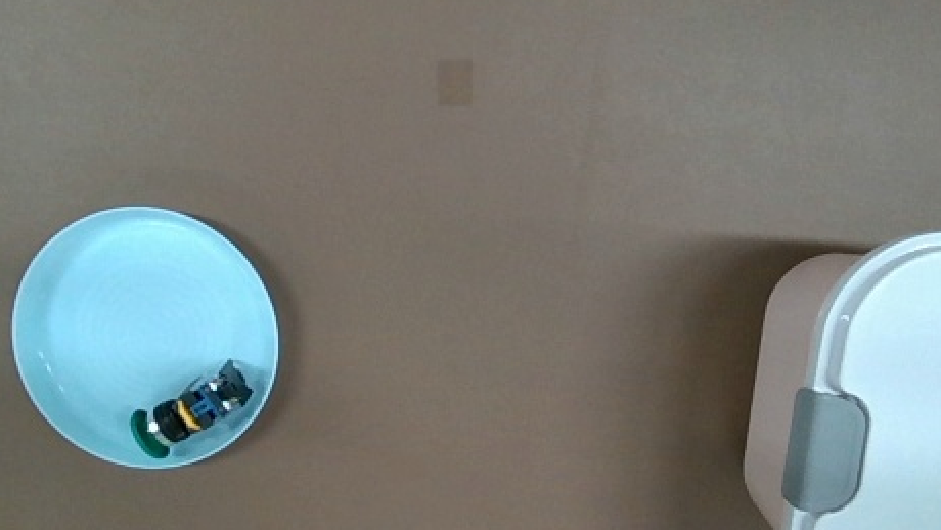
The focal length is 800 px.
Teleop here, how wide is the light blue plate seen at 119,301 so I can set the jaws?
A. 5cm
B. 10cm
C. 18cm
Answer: C
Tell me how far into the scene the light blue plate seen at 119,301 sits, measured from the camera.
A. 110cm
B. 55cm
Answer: B
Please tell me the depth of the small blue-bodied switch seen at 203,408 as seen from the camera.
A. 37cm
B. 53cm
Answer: B
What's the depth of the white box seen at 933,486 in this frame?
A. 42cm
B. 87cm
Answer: A
